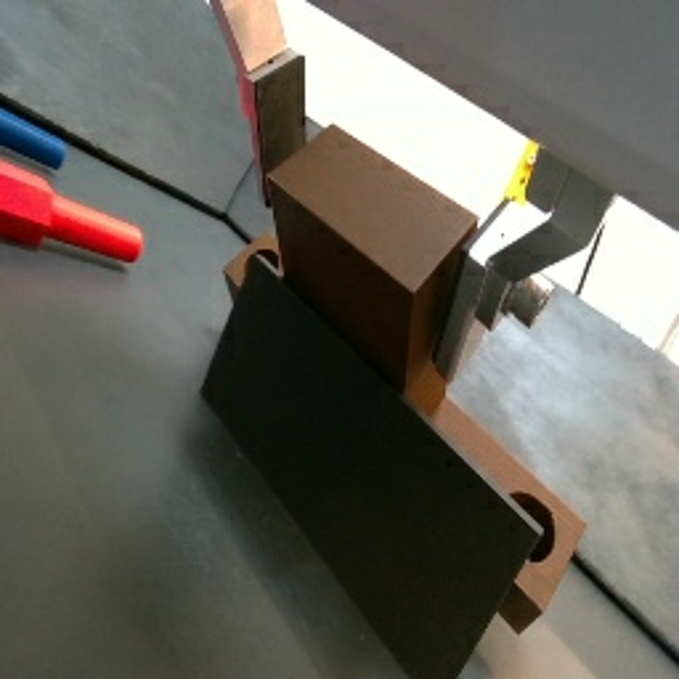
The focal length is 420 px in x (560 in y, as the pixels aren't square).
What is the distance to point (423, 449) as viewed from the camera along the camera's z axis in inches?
4.81

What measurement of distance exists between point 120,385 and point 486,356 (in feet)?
1.059

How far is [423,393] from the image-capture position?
144 millimetres

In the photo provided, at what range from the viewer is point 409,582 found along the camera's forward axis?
0.122 m

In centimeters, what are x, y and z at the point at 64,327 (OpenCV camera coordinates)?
(-9.6, -0.4, 14.8)

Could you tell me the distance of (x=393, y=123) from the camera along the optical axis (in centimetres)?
61.7

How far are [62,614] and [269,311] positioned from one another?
0.094m

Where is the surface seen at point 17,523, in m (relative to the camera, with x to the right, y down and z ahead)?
(-0.066, 0.028, 0.086)

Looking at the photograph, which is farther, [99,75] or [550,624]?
[99,75]

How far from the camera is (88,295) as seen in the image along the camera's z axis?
176 mm

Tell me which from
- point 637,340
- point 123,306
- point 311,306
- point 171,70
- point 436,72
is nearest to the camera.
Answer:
point 436,72

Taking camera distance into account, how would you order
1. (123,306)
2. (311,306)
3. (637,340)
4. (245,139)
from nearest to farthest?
(311,306)
(123,306)
(637,340)
(245,139)

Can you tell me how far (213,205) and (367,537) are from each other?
41.6 cm

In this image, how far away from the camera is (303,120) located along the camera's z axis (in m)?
0.149

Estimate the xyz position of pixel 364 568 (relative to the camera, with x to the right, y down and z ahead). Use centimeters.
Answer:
(1.0, 5.3, 12.9)

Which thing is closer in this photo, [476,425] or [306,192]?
[306,192]

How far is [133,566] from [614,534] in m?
0.333

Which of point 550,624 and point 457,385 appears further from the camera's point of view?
point 457,385

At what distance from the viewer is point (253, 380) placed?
157mm

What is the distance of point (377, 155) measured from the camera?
13.3 cm

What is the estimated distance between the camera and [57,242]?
0.195 metres

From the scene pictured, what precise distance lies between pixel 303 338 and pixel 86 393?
70 millimetres

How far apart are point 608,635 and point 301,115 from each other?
26.6 centimetres
